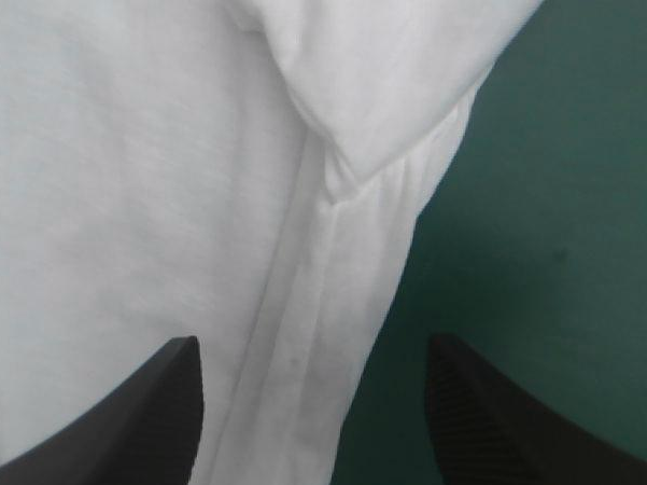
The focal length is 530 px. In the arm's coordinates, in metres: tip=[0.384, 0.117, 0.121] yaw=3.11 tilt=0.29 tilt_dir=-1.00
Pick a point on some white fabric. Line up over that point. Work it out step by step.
White fabric: pixel (212, 169)
Spot straight below the gripper: (323, 332)
Offset right in the image ≈ -0.037 m
Offset up in the image ≈ 0.046 m
Image right, in the arm's axes = (cos(yaw), sin(yaw)) = (cos(3.11), sin(3.11)) = (-1.000, 0.032)
Image up, in the arm's axes = (-sin(yaw), cos(yaw)) = (-0.032, -1.000)
Move = offset right × image right + offset up × image up = -0.037 × (-1.000, 0.032) + 0.046 × (-0.032, -1.000) = (0.036, -0.047) m
Target = tip + move = (0.384, 0.117) + (0.036, -0.047) = (0.420, 0.070) m
Length of the move = √(0.036² + (-0.047)²) = 0.059 m
Lined up to begin with (within 0.02 m)? 0.059 ≥ 0.02, so no
